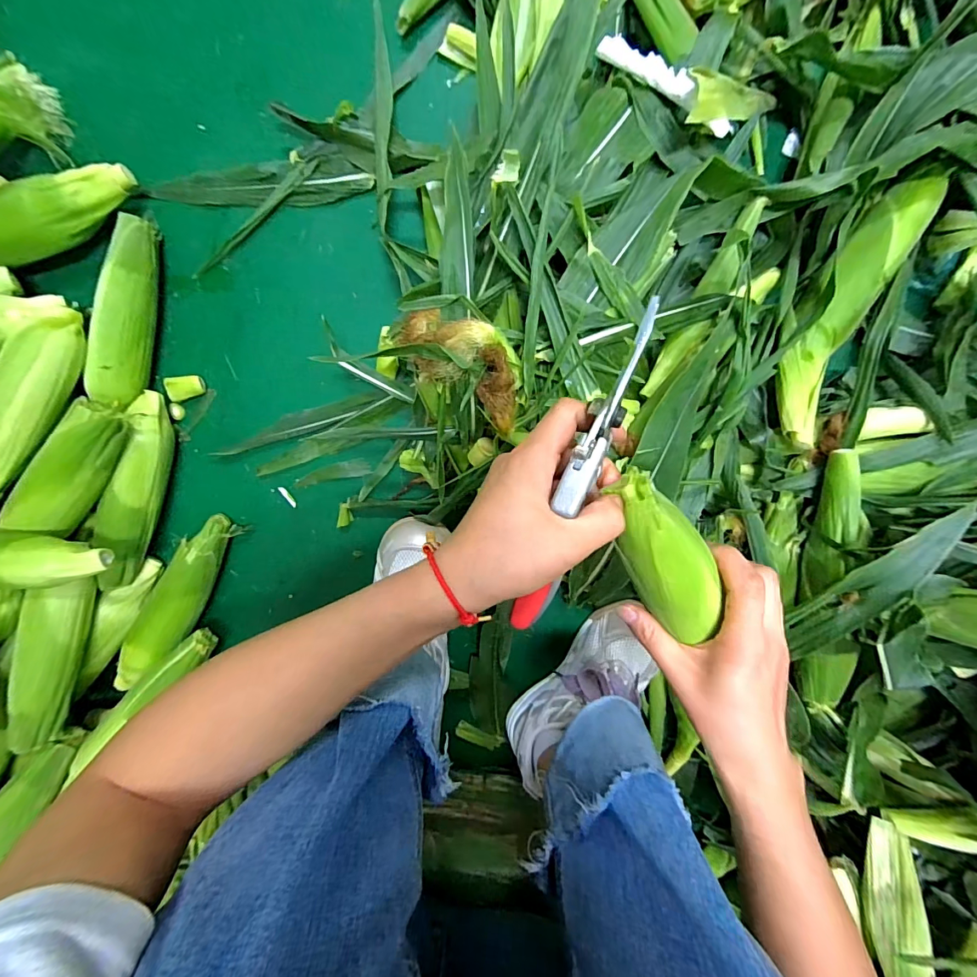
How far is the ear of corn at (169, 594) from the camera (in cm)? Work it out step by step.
Opposite edges: (226, 517), (121, 691)
Real span ≈ 24.6 cm
Span in pixels = sqrt((226 - 121)^2 + (691 - 517)^2) = 203 px
Focal length ≈ 430 px
Distance from the camera = focal length * real span / span in pixels = 430 * 24.6 / 203 = 52.1 cm
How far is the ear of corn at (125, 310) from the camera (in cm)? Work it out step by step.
Opposite edges: (135, 215), (111, 407)
Real span ≈ 21.2 cm
Span in pixels = sqrt((135 - 111)^2 + (407 - 215)^2) = 193 px
Distance from the camera = focal length * real span / span in pixels = 430 * 21.2 / 193 = 47.2 cm
